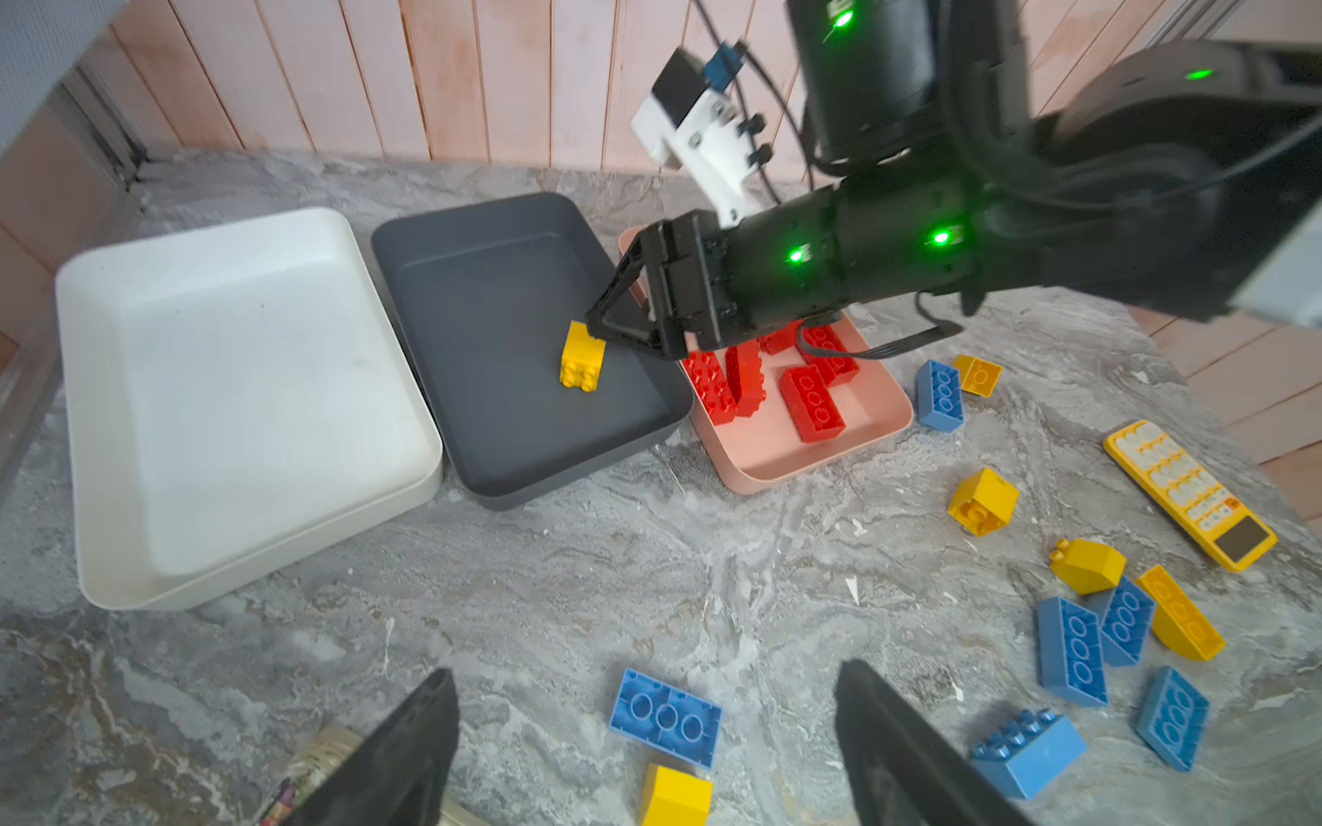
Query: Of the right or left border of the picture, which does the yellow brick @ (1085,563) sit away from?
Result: Left.
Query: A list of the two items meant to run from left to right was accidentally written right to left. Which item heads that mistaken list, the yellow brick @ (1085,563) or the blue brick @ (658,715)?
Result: The yellow brick.
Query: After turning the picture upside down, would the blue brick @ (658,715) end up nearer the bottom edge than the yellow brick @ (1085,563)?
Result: No.
